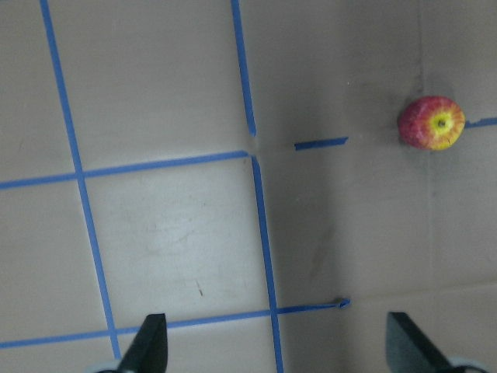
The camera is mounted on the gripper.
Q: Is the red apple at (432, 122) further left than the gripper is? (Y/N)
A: N
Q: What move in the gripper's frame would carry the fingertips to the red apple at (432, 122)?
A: right by 20.6 cm / up by 10.7 cm / forward by 28.4 cm
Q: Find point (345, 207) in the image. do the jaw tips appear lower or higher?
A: lower
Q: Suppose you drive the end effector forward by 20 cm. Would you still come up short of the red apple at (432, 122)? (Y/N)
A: Y
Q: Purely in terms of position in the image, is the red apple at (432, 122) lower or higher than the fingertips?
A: higher
